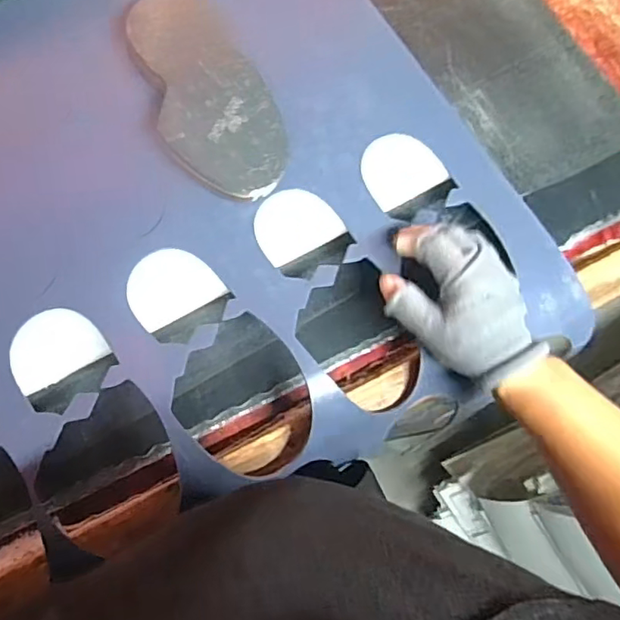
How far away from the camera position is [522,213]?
53.1cm

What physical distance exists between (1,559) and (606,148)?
0.64 metres

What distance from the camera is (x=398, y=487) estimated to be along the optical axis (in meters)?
1.38

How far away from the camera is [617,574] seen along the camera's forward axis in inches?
16.19

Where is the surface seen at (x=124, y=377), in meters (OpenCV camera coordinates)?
(-0.140, 0.050, 0.392)

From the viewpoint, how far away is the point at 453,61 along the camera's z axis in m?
0.59

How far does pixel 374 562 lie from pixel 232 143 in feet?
1.09

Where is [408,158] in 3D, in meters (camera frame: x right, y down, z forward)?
(0.073, -0.131, 0.527)

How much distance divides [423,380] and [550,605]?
0.864ft

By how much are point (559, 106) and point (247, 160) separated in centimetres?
32.8

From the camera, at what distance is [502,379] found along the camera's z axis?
1.430 ft

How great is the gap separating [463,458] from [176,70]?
3.478 feet

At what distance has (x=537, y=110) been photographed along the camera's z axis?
0.60 metres

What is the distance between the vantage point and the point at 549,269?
52.1cm

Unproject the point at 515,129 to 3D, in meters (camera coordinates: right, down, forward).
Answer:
(0.175, -0.168, 0.590)

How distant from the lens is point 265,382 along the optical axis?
0.47 metres

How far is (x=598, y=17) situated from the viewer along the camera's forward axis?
655 millimetres

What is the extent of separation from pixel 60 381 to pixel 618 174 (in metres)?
0.53
